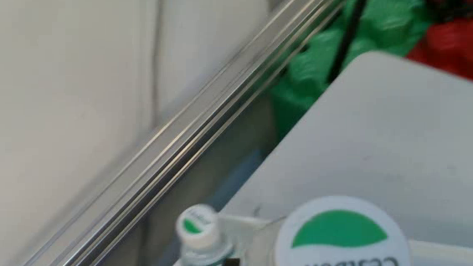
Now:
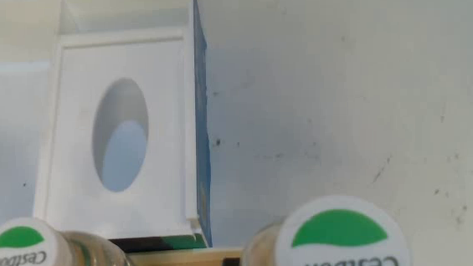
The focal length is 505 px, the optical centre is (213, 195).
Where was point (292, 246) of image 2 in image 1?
moved
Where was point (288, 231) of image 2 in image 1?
moved
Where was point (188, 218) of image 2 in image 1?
out of view
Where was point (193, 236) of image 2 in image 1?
out of view
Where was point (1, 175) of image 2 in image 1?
out of view
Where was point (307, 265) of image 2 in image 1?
moved
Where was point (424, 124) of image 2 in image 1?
out of view
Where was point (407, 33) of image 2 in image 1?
out of view
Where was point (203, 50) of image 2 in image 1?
out of view
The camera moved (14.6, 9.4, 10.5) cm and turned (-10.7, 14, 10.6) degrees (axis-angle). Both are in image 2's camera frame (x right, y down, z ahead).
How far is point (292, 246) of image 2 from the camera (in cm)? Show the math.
Match in image 1: it moved, so can't triangulate
Estimated depth ≈ 14.1 cm
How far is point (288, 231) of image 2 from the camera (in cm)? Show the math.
Match in image 1: it moved, so can't triangulate
Estimated depth ≈ 14.4 cm
